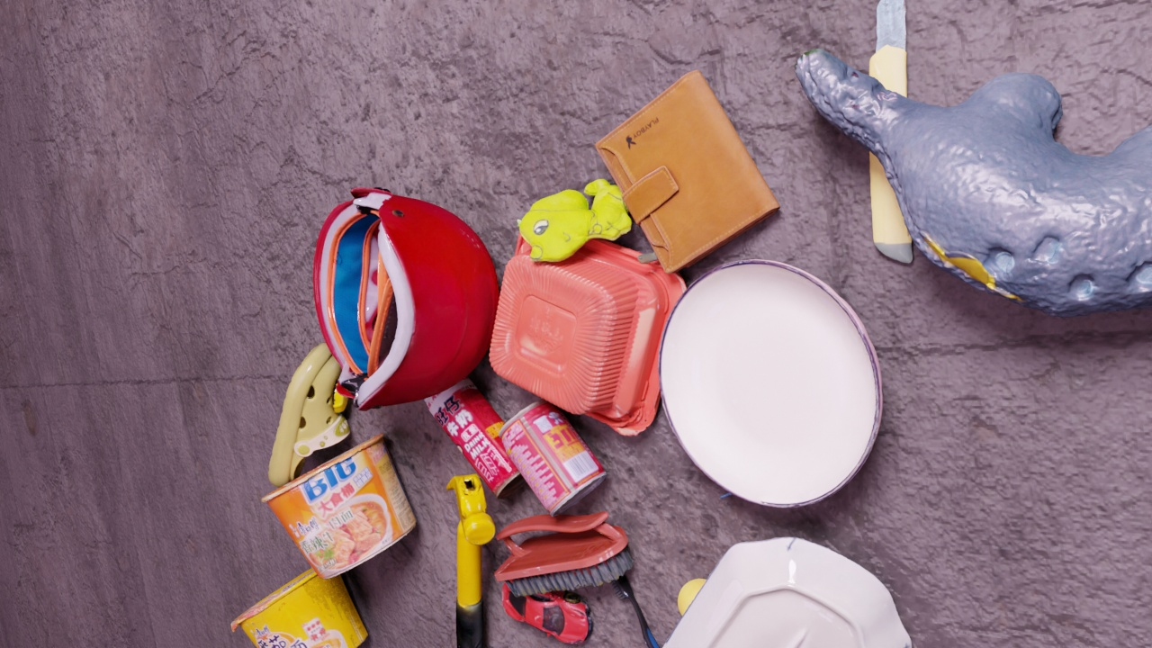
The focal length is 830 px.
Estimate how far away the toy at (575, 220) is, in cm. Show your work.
Edge pixels: (520, 235), (622, 194)
Physical size parallel to the image plane ~ 9.5 cm
Size in pixels = sqrt((622 - 520)**2 + (235 - 194)**2) = 110 px
Distance = focal length * physical size / size in pixels = 830 * 9.5 / 110 = 71.7 cm
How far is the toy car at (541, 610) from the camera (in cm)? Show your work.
Edge pixels: (502, 606), (591, 618)
Physical size parallel to the image plane ~ 9.2 cm
Size in pixels = sqrt((591 - 502)**2 + (618 - 606)**2) = 90 px
Distance = focal length * physical size / size in pixels = 830 * 9.2 / 90 = 84.8 cm
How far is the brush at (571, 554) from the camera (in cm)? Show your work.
Edge pixels: (494, 575), (631, 559)
Physical size parallel to the image plane ~ 13.3 cm
Size in pixels = sqrt((631 - 494)**2 + (575 - 559)**2) = 138 px
Distance = focal length * physical size / size in pixels = 830 * 13.3 / 138 = 80.0 cm
